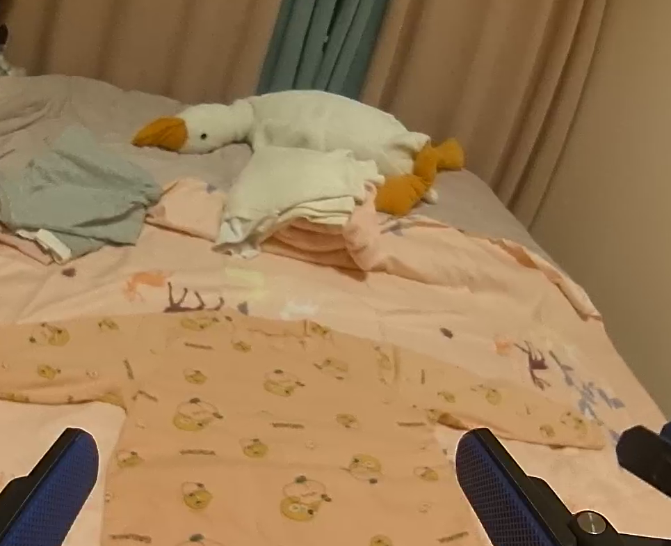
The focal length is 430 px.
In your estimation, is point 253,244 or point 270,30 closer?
point 253,244

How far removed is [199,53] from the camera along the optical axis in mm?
1293

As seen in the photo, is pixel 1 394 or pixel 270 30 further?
pixel 270 30

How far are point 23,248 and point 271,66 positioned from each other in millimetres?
1108

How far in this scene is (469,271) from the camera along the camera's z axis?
860mm

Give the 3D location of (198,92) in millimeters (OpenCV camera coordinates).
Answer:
(-463, -644, 1363)

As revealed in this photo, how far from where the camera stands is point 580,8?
1.286 meters

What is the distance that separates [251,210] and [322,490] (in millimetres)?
482

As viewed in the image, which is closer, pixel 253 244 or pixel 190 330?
pixel 190 330

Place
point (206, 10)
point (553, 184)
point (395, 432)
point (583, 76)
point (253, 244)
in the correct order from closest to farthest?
point (395, 432), point (253, 244), point (206, 10), point (583, 76), point (553, 184)

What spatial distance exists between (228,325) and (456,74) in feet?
4.417

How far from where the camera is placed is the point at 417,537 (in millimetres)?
341

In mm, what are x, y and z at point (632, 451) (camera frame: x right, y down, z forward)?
(124, 68, 133)

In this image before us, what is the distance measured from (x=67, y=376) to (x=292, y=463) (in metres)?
0.246

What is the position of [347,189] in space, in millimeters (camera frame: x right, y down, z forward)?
(22, -145, 734)

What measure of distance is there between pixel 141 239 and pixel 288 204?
10.00 inches

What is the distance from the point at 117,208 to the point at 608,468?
2.883 ft

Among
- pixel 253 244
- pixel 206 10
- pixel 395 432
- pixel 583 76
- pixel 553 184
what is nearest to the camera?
pixel 395 432

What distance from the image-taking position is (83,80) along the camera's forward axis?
1.163m

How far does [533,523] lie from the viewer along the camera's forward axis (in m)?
0.070

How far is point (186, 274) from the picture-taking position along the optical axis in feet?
1.922

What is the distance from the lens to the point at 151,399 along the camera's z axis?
388 millimetres

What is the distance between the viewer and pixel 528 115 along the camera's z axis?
1565mm
